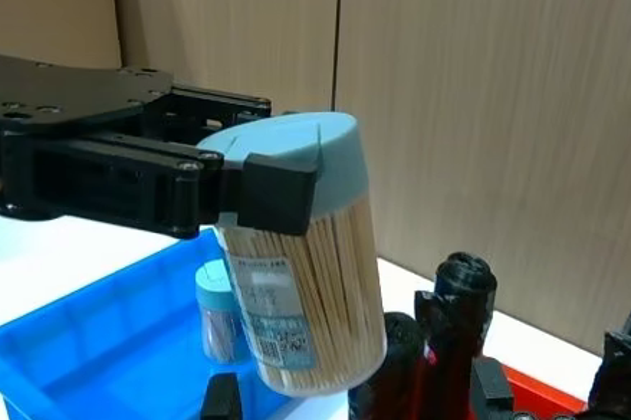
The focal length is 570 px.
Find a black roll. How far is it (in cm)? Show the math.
Location: (384, 402)
Edges: (350, 402), (415, 411)
Apparent size = sqrt((415 - 350)^2 + (411 - 402)^2) = 66 px
True size: about 3.6 cm
Distance = focal length * true size / apparent size = 570 * 3.6 / 66 = 31.1 cm
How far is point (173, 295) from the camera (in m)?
0.547
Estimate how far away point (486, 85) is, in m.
0.531
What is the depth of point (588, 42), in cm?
46.4
